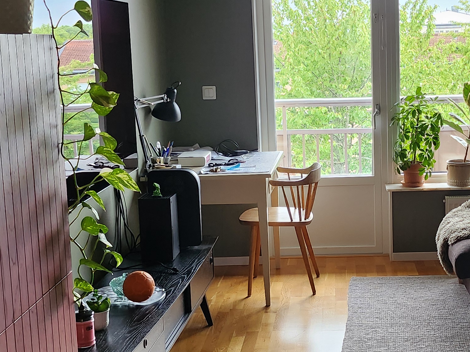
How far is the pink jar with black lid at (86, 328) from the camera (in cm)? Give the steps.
Endpoints: (84, 308), (87, 347)
Actual size ~ 13.5 cm
Apparent size = sqrt((87 - 84)**2 + (347 - 308)**2) = 39 px
Focal length ~ 860 px
Depth = focal length * actual size / apparent size = 860 * 13.5 / 39 = 297.7 cm
